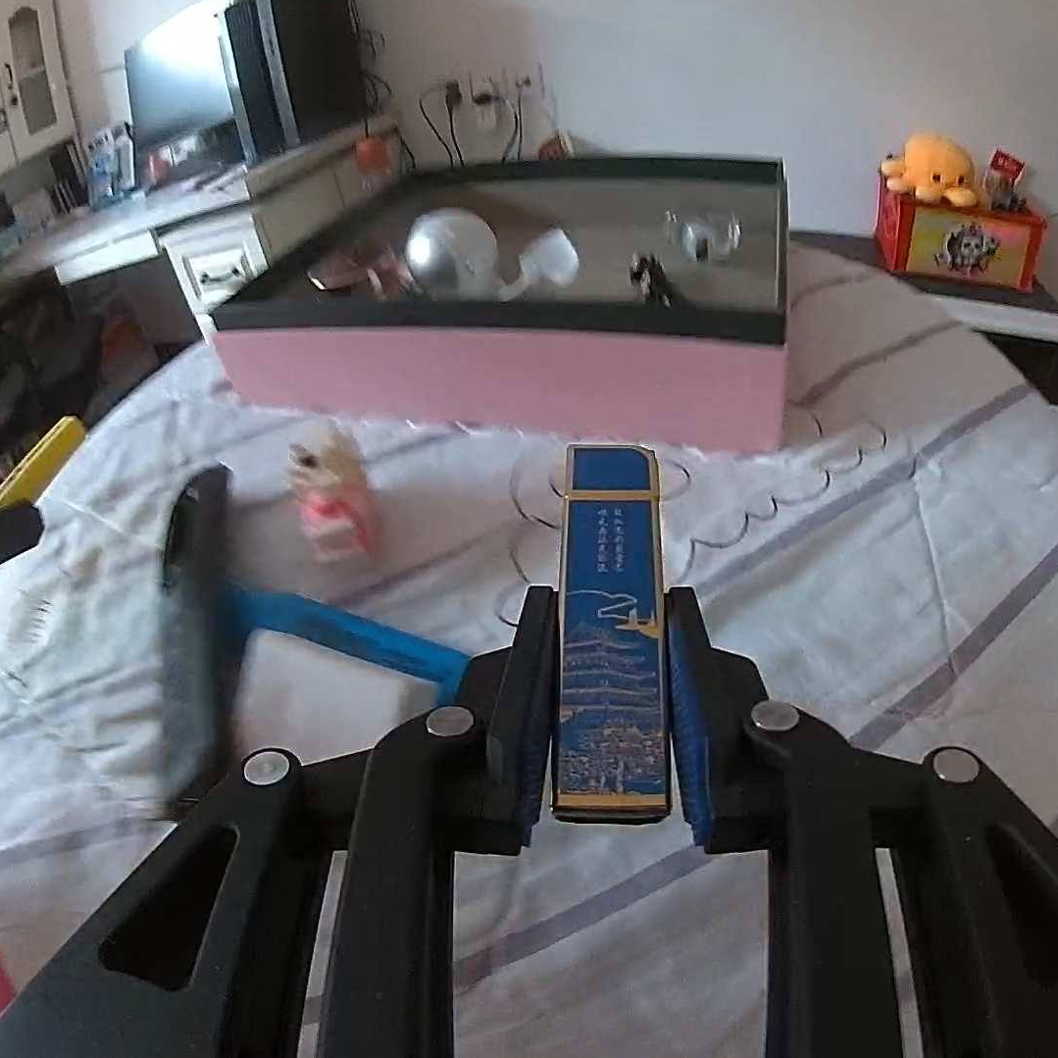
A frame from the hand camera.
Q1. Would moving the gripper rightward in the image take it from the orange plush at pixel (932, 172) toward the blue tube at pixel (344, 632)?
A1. no

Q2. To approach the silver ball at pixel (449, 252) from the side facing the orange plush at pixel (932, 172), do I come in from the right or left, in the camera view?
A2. right

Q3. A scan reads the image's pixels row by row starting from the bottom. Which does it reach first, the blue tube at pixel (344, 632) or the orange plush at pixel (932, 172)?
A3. the blue tube

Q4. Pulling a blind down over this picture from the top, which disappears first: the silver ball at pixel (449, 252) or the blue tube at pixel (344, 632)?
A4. the silver ball

